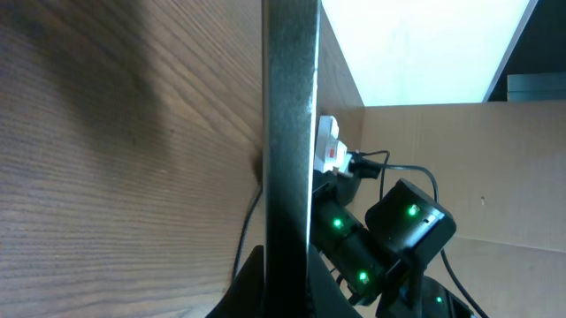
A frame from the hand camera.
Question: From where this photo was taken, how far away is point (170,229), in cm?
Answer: Maybe 25.6 centimetres.

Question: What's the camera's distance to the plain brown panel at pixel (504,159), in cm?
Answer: I'd say 80.6 centimetres.

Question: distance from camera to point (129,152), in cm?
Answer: Somewhere near 21.4 centimetres.

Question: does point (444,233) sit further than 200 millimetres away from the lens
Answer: yes

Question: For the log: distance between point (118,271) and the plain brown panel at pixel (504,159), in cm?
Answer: My estimate is 95.7 centimetres.

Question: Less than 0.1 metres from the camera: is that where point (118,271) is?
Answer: no

